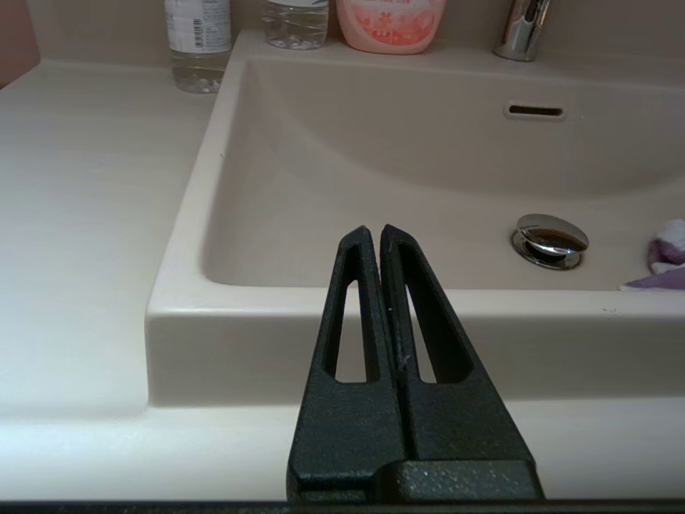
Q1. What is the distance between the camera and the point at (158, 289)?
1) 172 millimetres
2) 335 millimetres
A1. 1

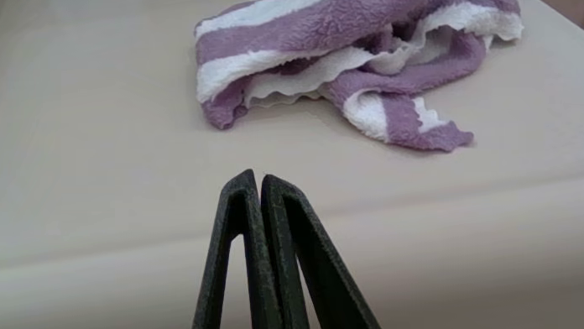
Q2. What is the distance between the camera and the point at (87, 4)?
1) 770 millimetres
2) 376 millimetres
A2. 2

